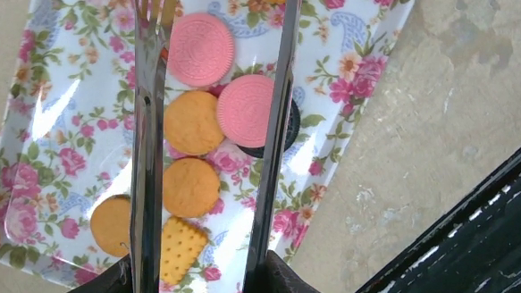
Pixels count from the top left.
If the image were mistakenly rotated a full 360 degrees, which side of centre would the floral tray at (61, 167) land on, left or right?
Left.
Which way should I slide the picture under the crop box to centre the floral tray at (61, 167), right or left?
Right.
